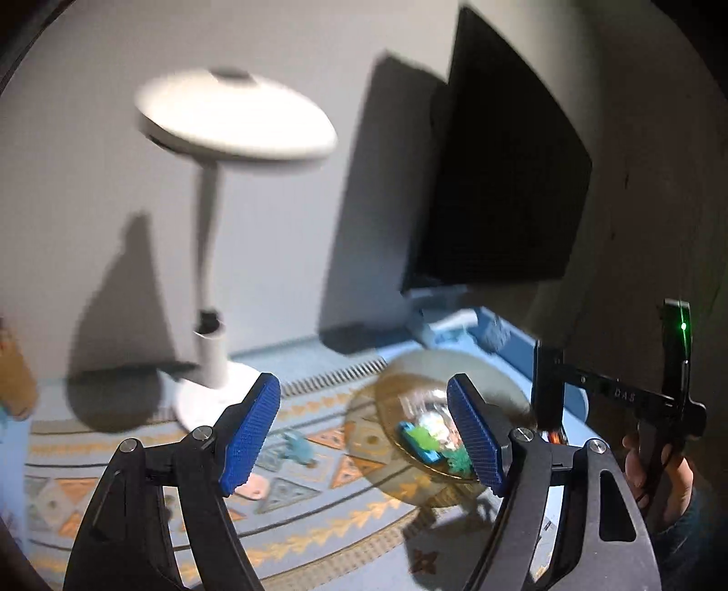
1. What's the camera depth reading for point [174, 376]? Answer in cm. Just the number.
38.4
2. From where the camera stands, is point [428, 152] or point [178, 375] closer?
point [178, 375]
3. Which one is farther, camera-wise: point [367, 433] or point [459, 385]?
point [367, 433]
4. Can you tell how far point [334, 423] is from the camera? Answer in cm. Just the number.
39.5
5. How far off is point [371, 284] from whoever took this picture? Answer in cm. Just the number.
55.7
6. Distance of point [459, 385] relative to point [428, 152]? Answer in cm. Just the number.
49.5
